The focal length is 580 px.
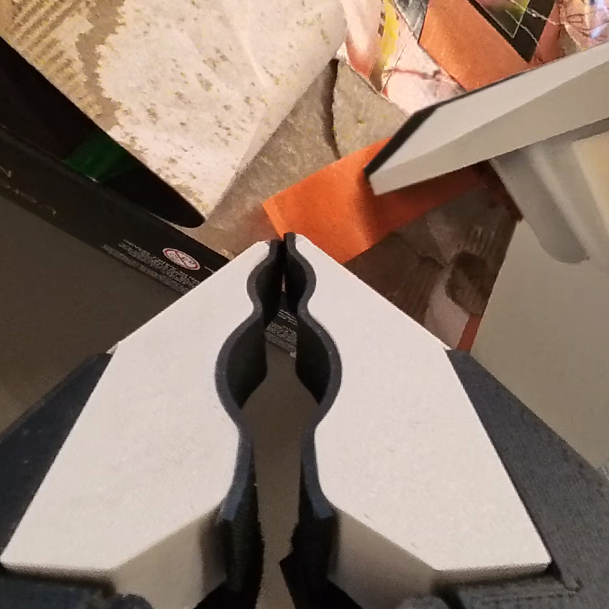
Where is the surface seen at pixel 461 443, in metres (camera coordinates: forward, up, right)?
(0.080, -0.019, 0.021)

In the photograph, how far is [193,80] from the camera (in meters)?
0.14

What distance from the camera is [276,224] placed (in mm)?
152

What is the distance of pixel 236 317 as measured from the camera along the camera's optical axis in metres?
0.10

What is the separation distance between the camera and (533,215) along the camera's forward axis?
0.17 meters

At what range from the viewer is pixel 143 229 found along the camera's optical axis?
15.8 cm

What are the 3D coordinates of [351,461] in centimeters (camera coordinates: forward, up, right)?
(7.7, -2.1, 0.6)

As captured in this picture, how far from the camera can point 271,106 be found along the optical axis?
145mm

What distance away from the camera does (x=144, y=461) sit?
7.7 cm

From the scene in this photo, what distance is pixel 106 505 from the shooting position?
71 millimetres

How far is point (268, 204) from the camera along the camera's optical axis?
15.1 cm
